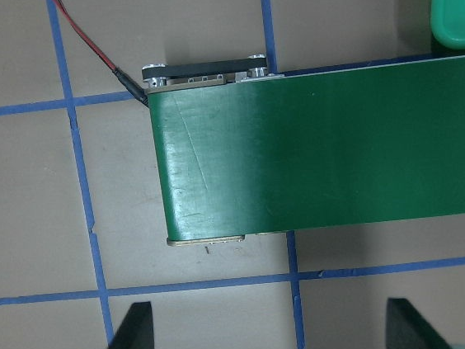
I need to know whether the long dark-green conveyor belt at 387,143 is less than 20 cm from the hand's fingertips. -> Nope.
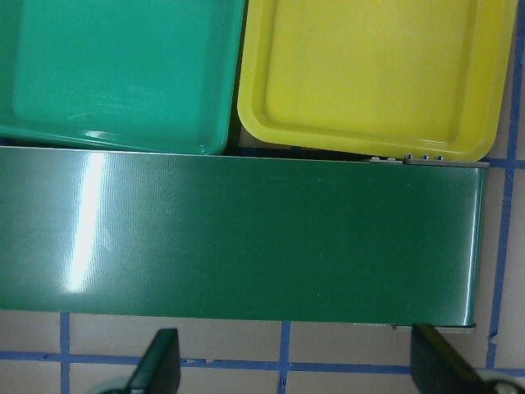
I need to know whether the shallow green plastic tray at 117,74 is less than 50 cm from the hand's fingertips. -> Yep.
